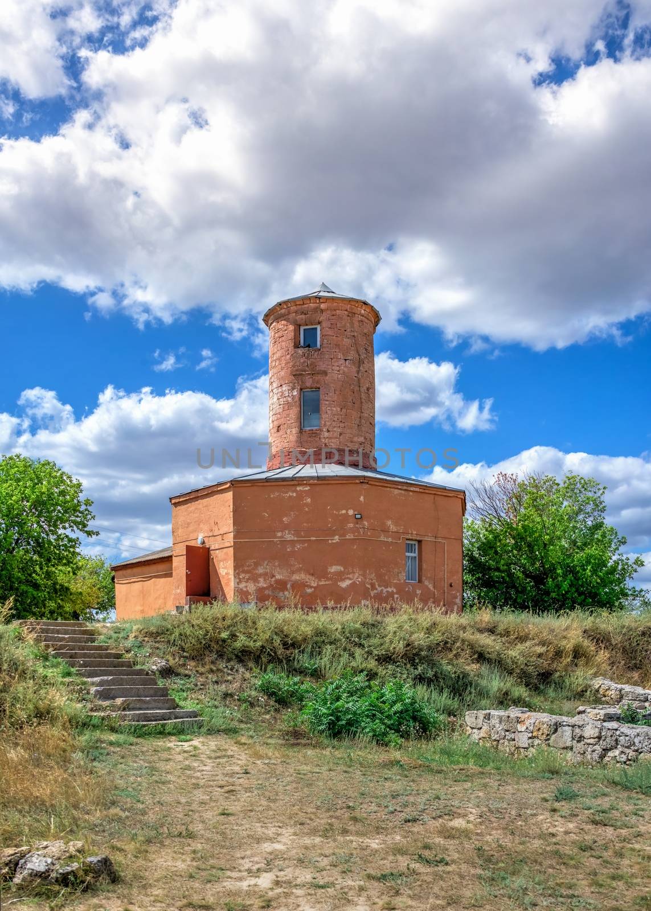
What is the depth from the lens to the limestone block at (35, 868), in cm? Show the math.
Edge pixels: (15, 870), (57, 862)
Physical span across the view ≈ 31.7 cm
Span in the image = √((57 - 15)² + (870 - 862)²) = 43 px
Focal length ≈ 760 px
Depth = focal length × physical span / span in the image = 760 × 31.7 / 43 = 560.3 cm
